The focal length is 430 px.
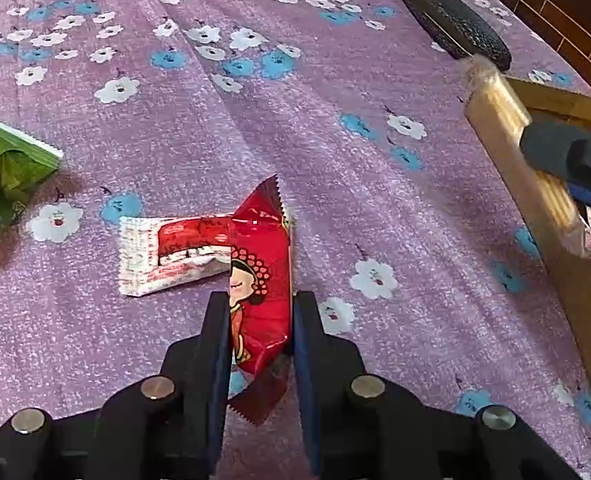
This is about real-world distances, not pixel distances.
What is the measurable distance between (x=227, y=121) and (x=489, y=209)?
6.55 inches

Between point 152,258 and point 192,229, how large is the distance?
0.83 inches

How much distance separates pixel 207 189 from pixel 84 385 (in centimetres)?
11.0

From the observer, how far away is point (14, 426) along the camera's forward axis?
2.46 inches

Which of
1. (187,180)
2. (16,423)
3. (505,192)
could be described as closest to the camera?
(16,423)

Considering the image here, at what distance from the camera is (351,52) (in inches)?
12.23

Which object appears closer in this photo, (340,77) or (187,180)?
(187,180)

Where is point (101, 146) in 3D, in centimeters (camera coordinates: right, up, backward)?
(-10.2, 4.7, -20.4)

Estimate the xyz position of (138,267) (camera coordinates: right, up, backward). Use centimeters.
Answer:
(-6.5, -1.3, -17.0)

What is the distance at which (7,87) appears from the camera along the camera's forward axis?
0.209m

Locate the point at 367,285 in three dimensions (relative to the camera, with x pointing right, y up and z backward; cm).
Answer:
(3.3, -2.1, -19.5)

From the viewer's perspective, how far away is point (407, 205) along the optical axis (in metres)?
0.224

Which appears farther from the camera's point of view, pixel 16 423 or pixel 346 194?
pixel 346 194

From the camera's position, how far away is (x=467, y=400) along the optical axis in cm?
17.2

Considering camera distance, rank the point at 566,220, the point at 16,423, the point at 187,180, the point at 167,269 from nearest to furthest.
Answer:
the point at 16,423
the point at 566,220
the point at 167,269
the point at 187,180

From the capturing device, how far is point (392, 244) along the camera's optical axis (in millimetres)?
212

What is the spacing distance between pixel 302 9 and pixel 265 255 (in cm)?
30.6

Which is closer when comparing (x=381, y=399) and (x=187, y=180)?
(x=381, y=399)

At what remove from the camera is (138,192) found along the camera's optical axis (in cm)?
19.4

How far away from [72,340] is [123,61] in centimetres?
18.2

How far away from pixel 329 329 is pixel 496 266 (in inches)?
4.23

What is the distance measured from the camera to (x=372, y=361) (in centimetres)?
17.5

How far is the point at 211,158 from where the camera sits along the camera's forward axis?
21.7cm
